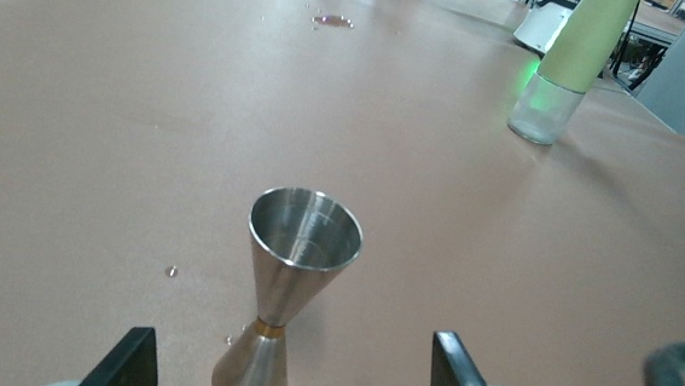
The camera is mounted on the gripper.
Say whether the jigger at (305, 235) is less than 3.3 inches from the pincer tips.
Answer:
yes
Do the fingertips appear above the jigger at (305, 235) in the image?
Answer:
no
